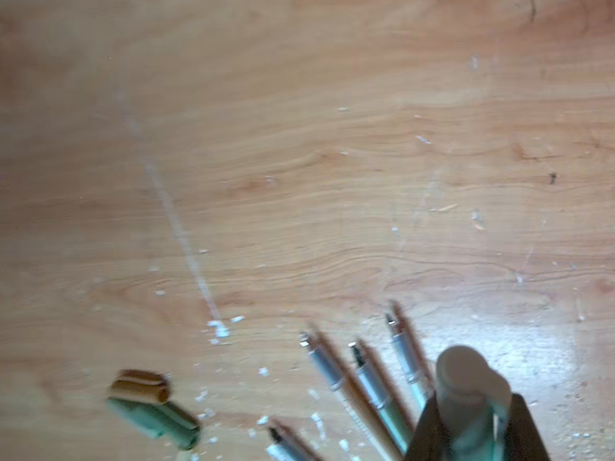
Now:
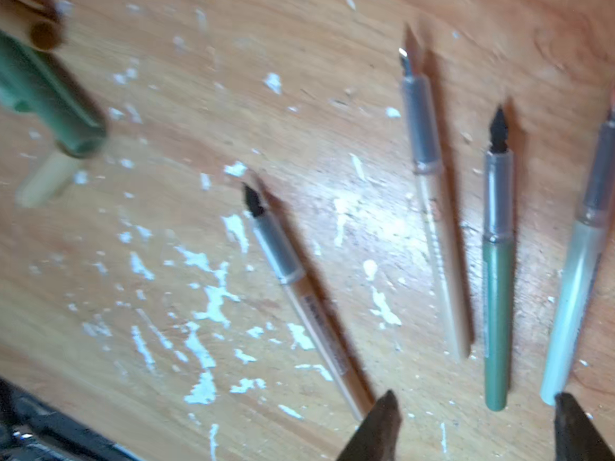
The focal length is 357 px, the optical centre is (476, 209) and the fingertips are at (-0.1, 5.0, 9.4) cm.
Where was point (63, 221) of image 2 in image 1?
out of view
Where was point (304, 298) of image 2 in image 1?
out of view
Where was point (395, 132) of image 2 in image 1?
[322, 371]
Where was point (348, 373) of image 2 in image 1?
out of view
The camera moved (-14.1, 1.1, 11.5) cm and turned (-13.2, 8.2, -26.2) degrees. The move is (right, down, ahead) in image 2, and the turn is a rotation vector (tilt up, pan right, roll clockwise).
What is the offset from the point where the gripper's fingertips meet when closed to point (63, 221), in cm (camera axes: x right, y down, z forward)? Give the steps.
Match in image 1: out of view, so can't triangulate
Estimated depth ≈ 20.1 cm
Right of the camera = (x − centre x) × depth / focal length = (63 − 476) × 20.1 / 357 = -23.3 cm
Down from the camera = (y − centre y) × depth / focal length = (221 − 209) × 20.1 / 357 = 0.7 cm
Offset = (right, down, depth) − fingertips = (-23.3, 0.7, 20.1) − (-0.1, 5.0, 9.4) = (-23.2, -4.3, 10.7) cm
Would the fingertips close on that exact spot? no
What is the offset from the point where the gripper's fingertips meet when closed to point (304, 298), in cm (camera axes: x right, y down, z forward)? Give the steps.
Match in image 1: out of view, so can't triangulate
Estimated depth ≈ 16.3 cm
Right of the camera ≈ -7.9 cm
Down from the camera ≈ 3.8 cm
Offset = (right, down, depth) − fingertips = (-7.9, 3.8, 16.3) − (-0.1, 5.0, 9.4) = (-7.8, -1.2, 6.9) cm
Would the fingertips close on that exact spot? no
